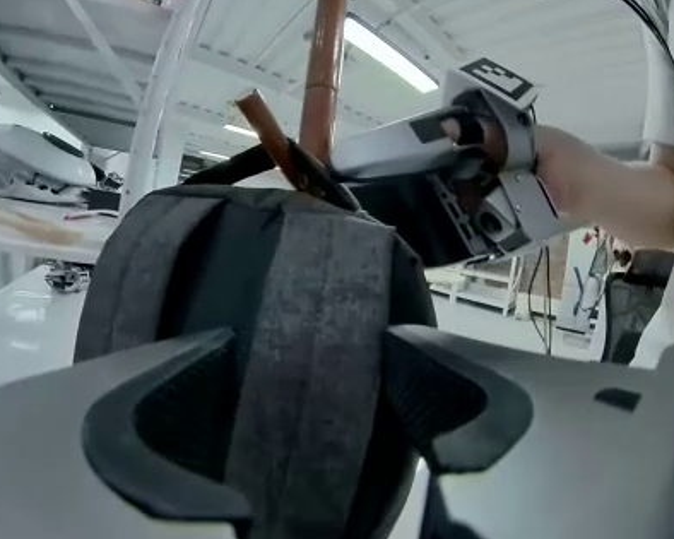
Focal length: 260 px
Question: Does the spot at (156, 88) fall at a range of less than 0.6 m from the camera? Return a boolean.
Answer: True

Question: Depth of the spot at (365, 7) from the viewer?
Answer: As far as I can tell, the spot at (365, 7) is 1.37 m from the camera.

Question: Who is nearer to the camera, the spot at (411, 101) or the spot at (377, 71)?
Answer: Checking the spot at (411, 101) against the spot at (377, 71), the one with less depth is the spot at (377, 71).

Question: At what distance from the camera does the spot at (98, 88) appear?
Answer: The camera depth at the spot at (98, 88) is 0.52 m.

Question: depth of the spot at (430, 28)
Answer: The estimated depth of the spot at (430, 28) from the camera is 1.46 m.

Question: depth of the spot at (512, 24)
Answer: The camera is separated from the spot at (512, 24) by 1.27 m.

